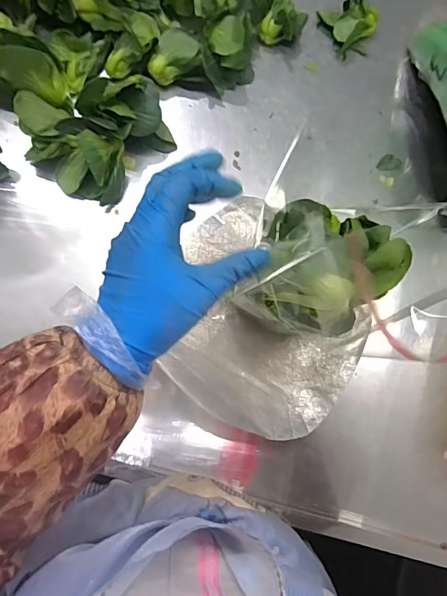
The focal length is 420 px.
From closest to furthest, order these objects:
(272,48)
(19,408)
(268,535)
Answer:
(19,408), (268,535), (272,48)

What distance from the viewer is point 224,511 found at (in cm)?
37.7

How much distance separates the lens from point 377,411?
0.517 meters

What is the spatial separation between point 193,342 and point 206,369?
0.037 meters

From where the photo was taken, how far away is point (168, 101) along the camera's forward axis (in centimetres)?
55.5

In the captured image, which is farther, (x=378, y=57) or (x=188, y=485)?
(x=378, y=57)

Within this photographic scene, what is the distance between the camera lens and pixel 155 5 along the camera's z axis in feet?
1.819

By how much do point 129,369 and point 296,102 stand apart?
1.573 ft

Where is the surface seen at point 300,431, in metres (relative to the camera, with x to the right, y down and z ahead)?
(0.091, 0.157, 0.484)

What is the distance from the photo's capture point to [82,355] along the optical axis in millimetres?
244

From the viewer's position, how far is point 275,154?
563mm

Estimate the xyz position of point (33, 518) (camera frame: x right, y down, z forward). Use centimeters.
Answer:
(-11.5, 13.4, 25.3)

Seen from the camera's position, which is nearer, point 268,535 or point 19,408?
point 19,408

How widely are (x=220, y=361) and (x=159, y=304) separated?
0.268m

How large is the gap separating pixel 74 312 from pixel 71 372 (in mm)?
35

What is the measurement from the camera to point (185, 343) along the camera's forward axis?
49.3cm

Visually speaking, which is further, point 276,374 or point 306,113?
point 306,113

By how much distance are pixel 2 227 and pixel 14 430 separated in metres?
0.348

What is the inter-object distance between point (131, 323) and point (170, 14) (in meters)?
0.496

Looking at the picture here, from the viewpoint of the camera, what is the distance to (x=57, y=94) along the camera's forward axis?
0.521 metres

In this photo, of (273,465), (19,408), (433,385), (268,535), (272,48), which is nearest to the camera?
(19,408)

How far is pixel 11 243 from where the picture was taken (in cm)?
49.9

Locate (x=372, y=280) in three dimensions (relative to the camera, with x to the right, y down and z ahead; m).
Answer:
(0.133, -0.015, 0.375)
